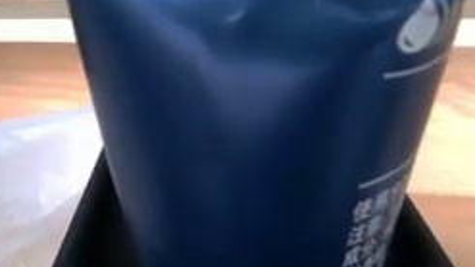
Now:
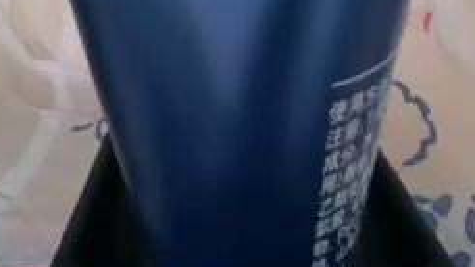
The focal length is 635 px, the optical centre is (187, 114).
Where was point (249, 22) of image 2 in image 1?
moved
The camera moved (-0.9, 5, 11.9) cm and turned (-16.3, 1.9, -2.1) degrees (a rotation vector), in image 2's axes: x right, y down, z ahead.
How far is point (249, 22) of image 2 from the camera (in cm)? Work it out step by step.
In image 1: it moved, so can't triangulate
Depth by eye ≈ 5.1 cm
